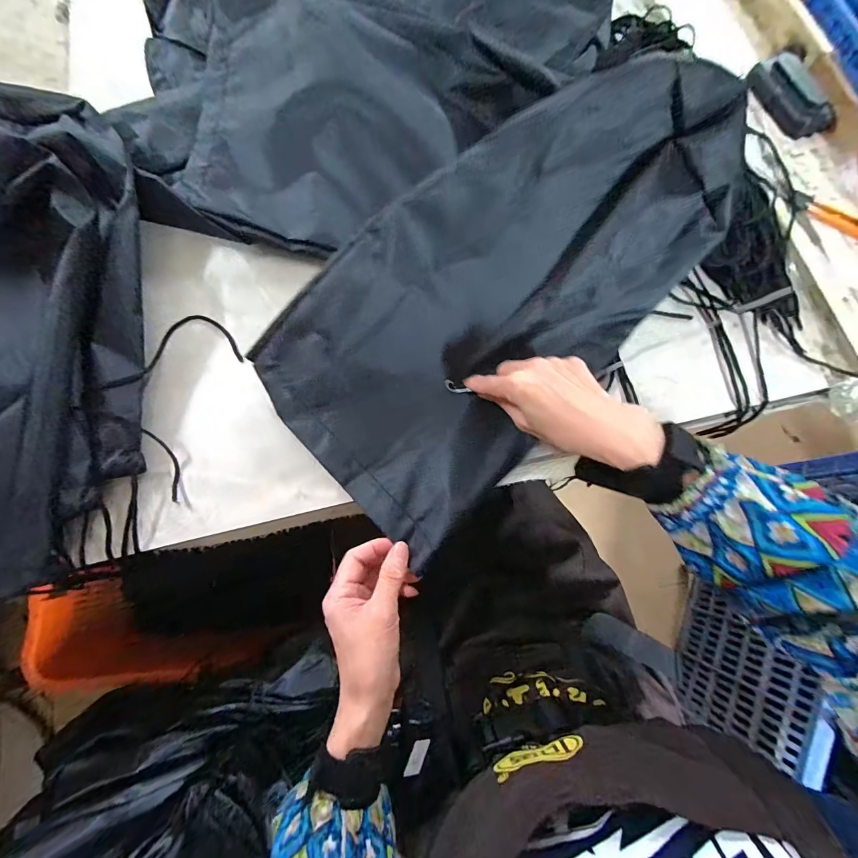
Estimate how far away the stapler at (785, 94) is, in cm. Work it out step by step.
Edge pixels: (768, 57), (817, 134)
Physical size ~ 10.9 cm
Size in the image = sqrt((817 - 768)**2 + (134 - 57)**2) = 91 px
Focal length ~ 380 px
Depth = focal length * physical size / size in the image = 380 * 10.9 / 91 = 45.5 cm
